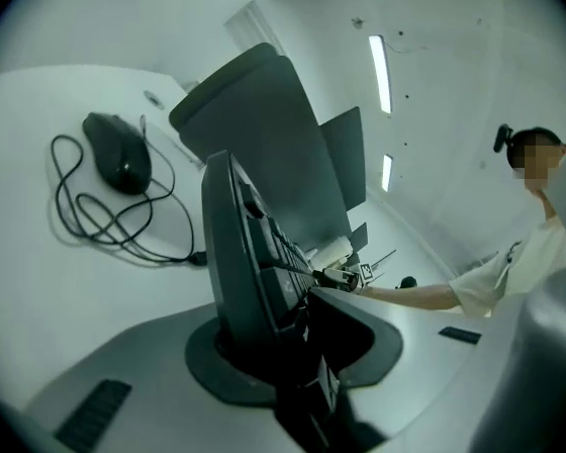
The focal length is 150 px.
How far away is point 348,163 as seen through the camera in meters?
0.55

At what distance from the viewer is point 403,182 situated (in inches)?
127.65

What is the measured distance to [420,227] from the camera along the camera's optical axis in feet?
10.33

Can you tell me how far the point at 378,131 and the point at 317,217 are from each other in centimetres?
367.5

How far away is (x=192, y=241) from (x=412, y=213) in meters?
4.85

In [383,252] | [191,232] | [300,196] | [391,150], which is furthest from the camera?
[383,252]

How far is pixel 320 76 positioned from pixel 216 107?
3311 millimetres

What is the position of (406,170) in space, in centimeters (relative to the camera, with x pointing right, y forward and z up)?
(293.0, 287.5, 129.5)

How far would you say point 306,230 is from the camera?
0.56m

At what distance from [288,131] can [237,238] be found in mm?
282

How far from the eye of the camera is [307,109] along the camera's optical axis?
0.803 feet

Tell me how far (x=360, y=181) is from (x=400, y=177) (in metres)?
3.81

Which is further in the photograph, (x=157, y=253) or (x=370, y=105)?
(x=370, y=105)

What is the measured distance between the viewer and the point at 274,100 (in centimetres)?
21.7

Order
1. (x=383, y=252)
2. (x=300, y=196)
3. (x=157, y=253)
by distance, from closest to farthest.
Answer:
(x=157, y=253) → (x=300, y=196) → (x=383, y=252)

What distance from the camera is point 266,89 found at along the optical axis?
0.652 feet

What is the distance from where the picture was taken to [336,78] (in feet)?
7.06

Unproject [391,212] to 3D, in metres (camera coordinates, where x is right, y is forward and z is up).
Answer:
(3.048, 3.743, 0.351)

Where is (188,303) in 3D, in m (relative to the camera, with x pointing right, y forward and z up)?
(-0.079, 0.111, -0.066)

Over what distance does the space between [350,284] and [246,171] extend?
399mm

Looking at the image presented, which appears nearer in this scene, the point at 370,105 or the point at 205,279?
the point at 205,279

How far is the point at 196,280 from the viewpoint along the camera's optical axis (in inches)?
5.25

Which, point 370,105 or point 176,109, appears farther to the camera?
point 370,105
